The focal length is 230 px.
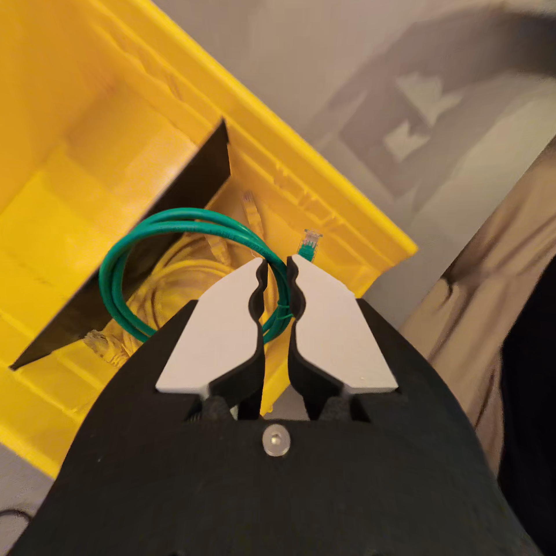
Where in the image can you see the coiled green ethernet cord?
(117, 283)

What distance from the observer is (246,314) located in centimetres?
8.6

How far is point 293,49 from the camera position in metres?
0.221

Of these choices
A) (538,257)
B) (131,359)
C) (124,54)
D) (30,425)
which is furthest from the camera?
(538,257)

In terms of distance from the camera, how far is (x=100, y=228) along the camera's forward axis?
8.28 inches

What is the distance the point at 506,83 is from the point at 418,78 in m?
0.093

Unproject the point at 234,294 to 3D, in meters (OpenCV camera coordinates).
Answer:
(-0.018, 0.007, 0.097)

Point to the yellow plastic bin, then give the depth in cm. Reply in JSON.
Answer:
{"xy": [331, 192], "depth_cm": 13.6}

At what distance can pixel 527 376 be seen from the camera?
0.216 m

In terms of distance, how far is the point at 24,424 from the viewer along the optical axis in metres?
0.122

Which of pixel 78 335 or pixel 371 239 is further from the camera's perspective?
pixel 78 335

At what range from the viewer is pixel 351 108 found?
22.7 centimetres

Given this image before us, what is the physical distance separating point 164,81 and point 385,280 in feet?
0.794

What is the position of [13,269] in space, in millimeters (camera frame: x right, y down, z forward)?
(-225, -7, 198)

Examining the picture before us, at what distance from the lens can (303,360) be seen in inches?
2.74

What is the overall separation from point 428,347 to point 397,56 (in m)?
0.293

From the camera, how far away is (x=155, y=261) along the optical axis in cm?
19.9

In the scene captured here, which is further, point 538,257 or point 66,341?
point 538,257

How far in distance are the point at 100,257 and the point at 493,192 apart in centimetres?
38.9
